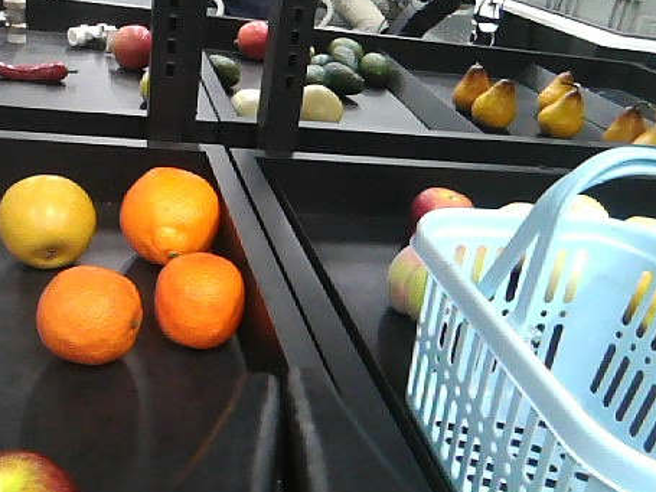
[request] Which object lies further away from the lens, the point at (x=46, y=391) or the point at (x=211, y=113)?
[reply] the point at (x=211, y=113)
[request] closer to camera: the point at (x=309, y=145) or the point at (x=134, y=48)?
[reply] the point at (x=309, y=145)
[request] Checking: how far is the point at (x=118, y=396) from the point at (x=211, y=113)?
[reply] about 50.4cm
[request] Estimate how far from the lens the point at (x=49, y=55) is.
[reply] about 128.9cm
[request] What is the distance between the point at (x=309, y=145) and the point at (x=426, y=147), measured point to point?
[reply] about 16.7cm
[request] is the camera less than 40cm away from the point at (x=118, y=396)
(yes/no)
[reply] no
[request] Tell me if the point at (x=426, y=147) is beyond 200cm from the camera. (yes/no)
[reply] no
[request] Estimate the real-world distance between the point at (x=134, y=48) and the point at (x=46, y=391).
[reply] about 88.8cm
